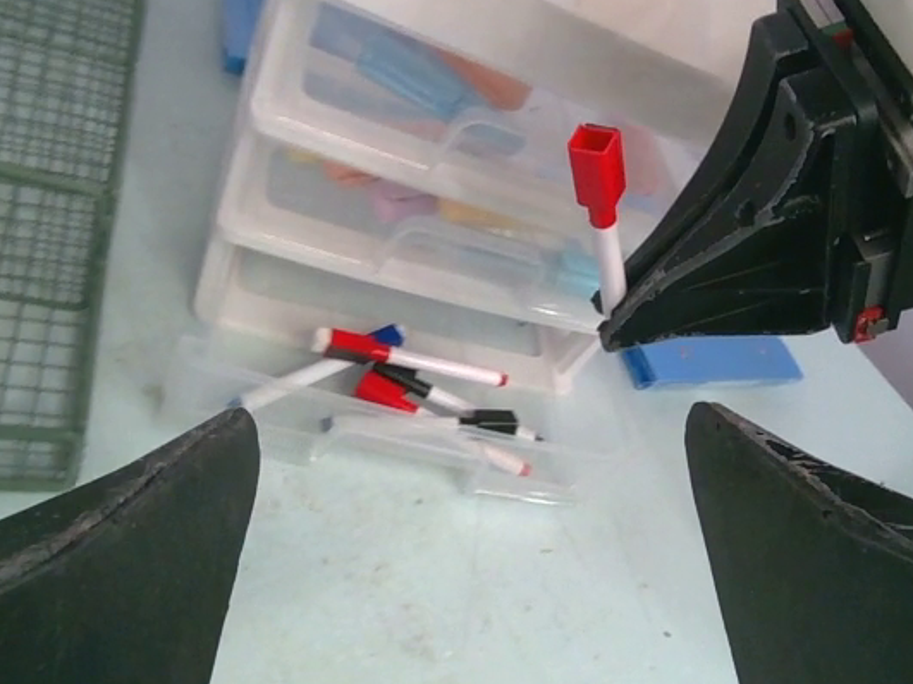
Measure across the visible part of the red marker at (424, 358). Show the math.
Actual span ≈ 11.0 cm
Opposite edges: (313, 339), (504, 373)
Apparent span = √((504 - 313)² + (373 - 339)²) = 194 px
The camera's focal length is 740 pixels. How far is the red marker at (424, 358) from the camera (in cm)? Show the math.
Distance from the camera = focal length · actual span / apparent span = 740 · 11.0 / 194 = 42.0 cm
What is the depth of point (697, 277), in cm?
25.0
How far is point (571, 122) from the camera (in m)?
0.328
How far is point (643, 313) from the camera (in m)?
0.268
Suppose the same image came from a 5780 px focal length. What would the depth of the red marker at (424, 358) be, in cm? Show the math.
Distance from the camera = focal length · actual span / apparent span = 5780 · 11.0 / 194 = 327.7 cm
